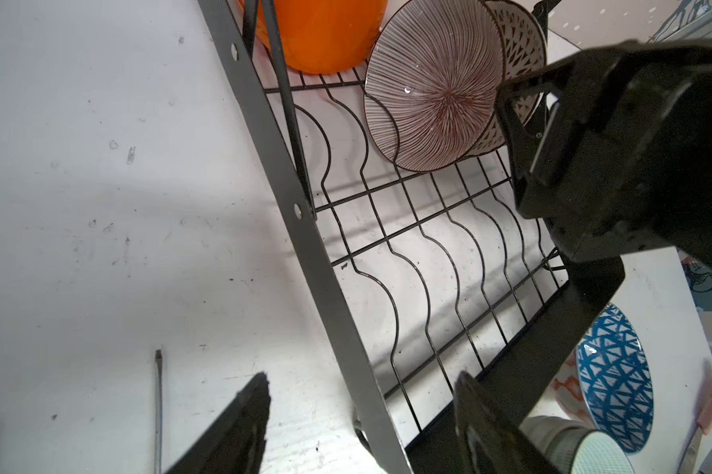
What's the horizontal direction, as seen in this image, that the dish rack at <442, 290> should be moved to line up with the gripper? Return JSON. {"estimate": "left"}
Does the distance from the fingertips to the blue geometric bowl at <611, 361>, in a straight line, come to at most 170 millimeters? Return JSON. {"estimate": false}
